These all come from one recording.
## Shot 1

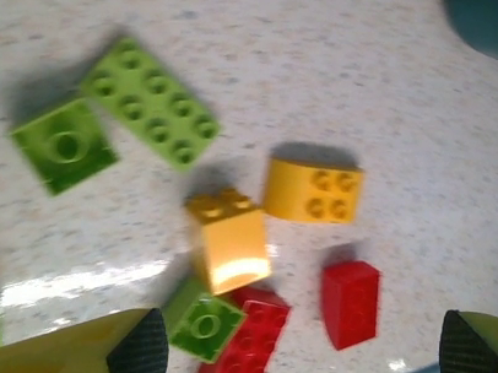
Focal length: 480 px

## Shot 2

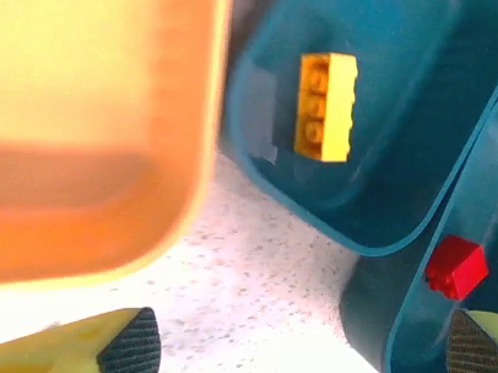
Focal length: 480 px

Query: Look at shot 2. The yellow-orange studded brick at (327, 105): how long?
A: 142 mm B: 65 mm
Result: B
